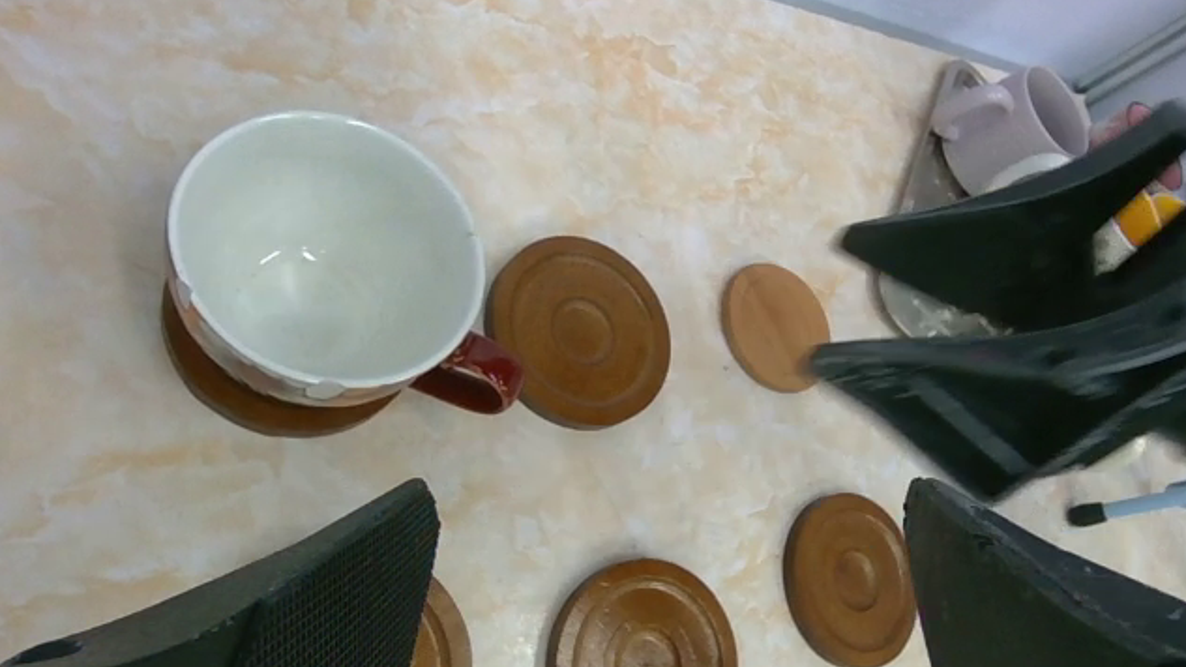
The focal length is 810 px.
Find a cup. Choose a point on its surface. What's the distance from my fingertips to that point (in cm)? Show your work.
Where the fingertips would meet: pixel (669, 500), depth ≈ 14.9 cm
Cup: pixel (326, 255), depth ≈ 36.2 cm
Ahead = object depth - fingertip depth = 36.2 - 14.9 = 21.3 cm
Right of the fingertips ≈ -15.3 cm
Down from the fingertips ≈ -8.2 cm
Total distance = sqrt(ahead^2 + right^2 + down^2) = sqrt(21.3^2 + (-15.3)^2 + (-8.2)^2) = 27.5 cm
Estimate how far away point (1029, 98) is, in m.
0.659
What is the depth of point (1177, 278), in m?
0.245
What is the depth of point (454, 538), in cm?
38.4
